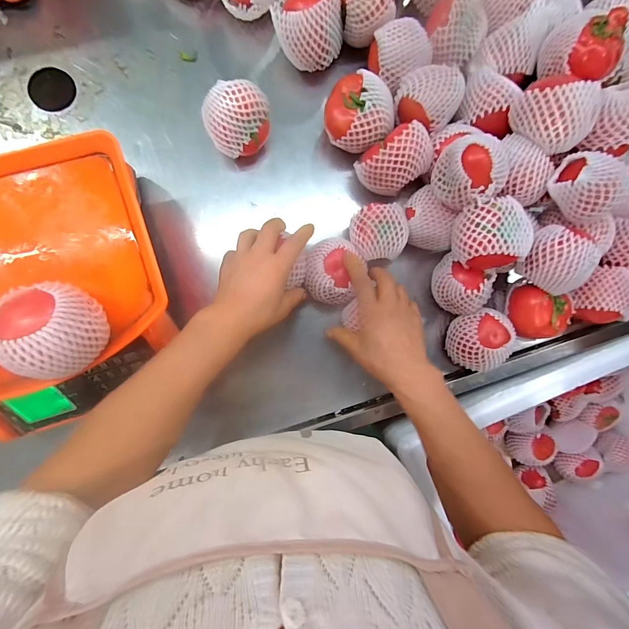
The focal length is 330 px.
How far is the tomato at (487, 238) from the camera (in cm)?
39.0
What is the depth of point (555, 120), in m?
0.35
